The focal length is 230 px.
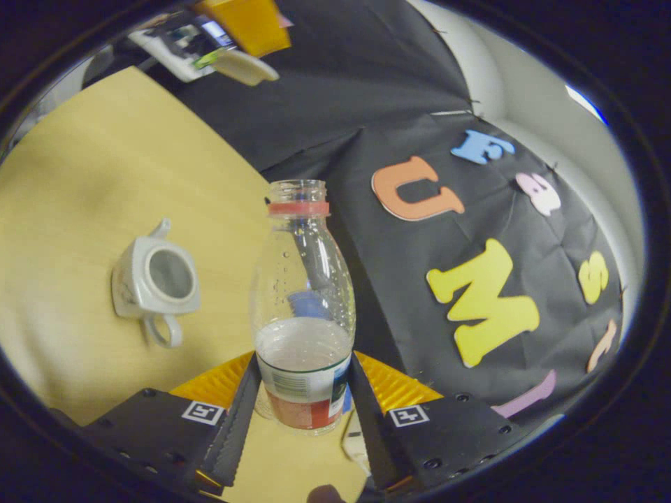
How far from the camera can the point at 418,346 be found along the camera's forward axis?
0.564m

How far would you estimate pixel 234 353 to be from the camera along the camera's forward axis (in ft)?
0.680

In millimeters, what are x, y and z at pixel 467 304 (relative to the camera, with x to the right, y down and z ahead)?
(389, 161, 574)

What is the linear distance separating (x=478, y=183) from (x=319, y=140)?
59.7 centimetres

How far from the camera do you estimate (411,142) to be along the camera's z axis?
0.731 metres

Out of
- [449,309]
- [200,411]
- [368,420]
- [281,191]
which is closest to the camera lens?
[200,411]

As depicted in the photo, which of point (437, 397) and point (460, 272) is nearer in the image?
point (437, 397)

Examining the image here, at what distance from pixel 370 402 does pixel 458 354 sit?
23.67 inches

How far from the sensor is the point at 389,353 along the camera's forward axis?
58.3cm

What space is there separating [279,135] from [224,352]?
82.9 cm

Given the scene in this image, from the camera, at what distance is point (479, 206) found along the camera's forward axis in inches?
26.03

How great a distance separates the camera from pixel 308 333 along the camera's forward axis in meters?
0.100

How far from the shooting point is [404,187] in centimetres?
70.5

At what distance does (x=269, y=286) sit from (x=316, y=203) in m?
0.050

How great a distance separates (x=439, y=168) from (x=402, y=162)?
0.133 meters

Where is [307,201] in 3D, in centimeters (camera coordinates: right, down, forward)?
(-1.3, -2.7, 10.6)

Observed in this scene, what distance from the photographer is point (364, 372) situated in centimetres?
10.7

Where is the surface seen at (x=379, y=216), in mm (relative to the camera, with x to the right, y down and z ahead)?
(138, -124, 707)

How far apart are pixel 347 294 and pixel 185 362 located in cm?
16.0

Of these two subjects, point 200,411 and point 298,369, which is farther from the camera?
point 298,369

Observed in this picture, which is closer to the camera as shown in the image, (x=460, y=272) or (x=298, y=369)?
(x=298, y=369)

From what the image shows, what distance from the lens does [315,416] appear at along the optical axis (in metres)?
0.107

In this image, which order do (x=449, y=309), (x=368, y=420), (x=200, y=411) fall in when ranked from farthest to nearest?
1. (x=449, y=309)
2. (x=368, y=420)
3. (x=200, y=411)
